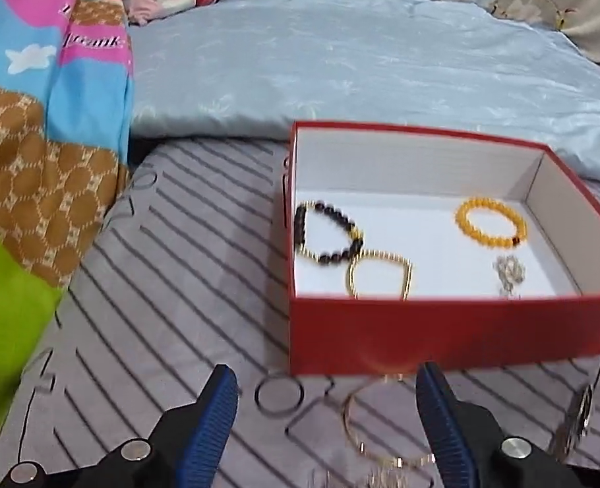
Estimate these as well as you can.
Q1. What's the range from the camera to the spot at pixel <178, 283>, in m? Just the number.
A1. 0.256

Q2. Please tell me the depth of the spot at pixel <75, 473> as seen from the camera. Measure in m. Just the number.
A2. 0.069

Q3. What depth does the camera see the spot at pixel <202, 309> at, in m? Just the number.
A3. 0.241

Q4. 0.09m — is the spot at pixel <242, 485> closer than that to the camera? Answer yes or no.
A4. no

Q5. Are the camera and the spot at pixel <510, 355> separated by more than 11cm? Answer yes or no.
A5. yes

